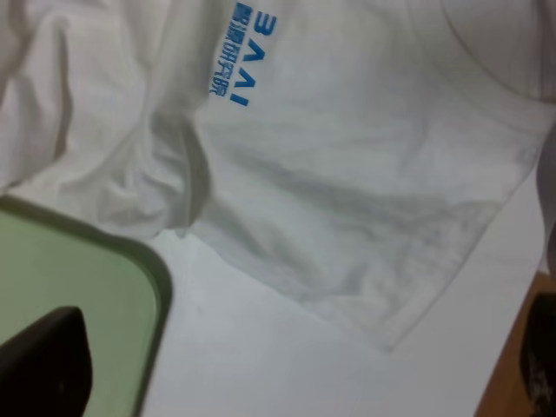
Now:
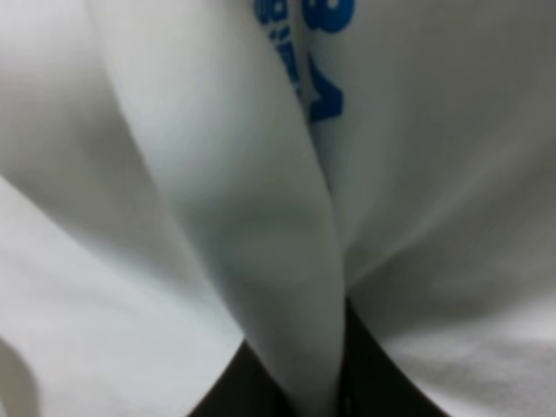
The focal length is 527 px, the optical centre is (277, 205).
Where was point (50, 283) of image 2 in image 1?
[104, 87]
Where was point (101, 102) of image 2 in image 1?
[156, 26]
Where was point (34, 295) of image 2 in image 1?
[95, 90]
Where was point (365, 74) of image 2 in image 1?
[242, 47]
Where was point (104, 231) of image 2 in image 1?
[135, 72]
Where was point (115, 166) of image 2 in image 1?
[151, 49]
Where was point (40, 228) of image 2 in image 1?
[111, 64]
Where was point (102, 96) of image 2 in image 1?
[157, 24]
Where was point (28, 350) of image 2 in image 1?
[80, 113]
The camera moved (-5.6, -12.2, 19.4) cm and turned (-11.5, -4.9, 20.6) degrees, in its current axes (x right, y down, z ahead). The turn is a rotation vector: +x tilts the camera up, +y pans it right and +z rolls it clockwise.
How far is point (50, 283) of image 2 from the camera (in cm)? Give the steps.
In image 1: (104, 87)
Lens distortion: small
Corrected for the turn = (104, 87) rotated by (11.5, 4.9, -20.6) degrees = (94, 41)
Parallax in y = 41 - 283 = -242 px
Pixels from centre = 41 - 205 = -164 px
Depth = (focal length · move down - pixels from centre · move ahead) / parallax = (527 · (-12.2) - (-164) · 19.4) / (-242) = (-6429.4 - (-3181.6)) / (-242) = -3247.8 / (-242) = 13.4 cm
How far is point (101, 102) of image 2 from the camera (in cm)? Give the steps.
In image 1: (156, 26)
Lens distortion: small
Corrected for the turn = (156, 26) rotated by (11.5, 4.9, -20.6) degrees = (116, -43)
Parallax in y = -43 - 102 = -145 px
Pixels from centre = -43 - 205 = -248 px
Depth = (focal length · move down - pixels from centre · move ahead) / parallax = (527 · (-12.2) - (-248) · 19.4) / (-145) = (-6429.4 - (-4811.2)) / (-145) = -1618.2 / (-145) = 11.2 cm
